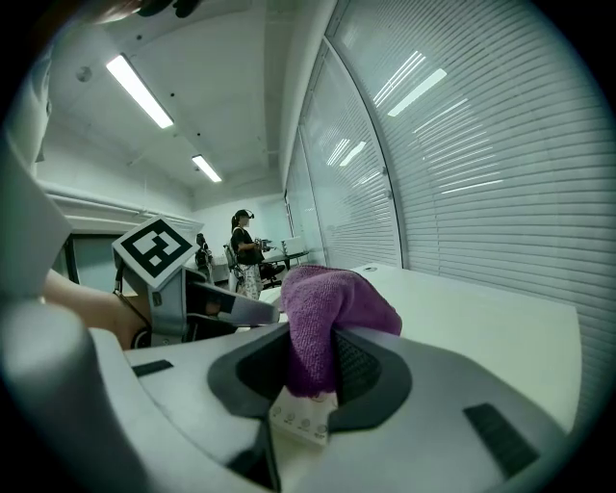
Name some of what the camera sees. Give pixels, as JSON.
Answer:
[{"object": "slatted glass wall", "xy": [481, 145]}]

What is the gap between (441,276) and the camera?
402 millimetres

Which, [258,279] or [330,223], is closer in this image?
[330,223]

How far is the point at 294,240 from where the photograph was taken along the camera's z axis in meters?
2.357

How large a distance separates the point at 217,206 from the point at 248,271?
136.09 inches

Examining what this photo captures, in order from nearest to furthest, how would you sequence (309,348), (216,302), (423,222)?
(309,348)
(216,302)
(423,222)

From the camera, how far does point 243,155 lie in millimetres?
3419

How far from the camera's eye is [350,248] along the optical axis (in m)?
1.038

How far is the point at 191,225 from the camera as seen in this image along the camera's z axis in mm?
3698

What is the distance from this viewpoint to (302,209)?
2342mm

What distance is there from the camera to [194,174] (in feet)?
10.803

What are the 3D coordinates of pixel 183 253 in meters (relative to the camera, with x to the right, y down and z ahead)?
(-0.124, 0.005, 0.116)

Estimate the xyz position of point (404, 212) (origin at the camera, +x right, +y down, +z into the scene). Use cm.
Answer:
(38.6, -14.8, 52.0)

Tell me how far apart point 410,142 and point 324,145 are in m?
0.834

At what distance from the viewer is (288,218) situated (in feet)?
15.534

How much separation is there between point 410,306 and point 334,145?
1.067m

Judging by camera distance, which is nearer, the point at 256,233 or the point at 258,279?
the point at 258,279

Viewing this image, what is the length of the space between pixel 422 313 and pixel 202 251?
15.064 feet
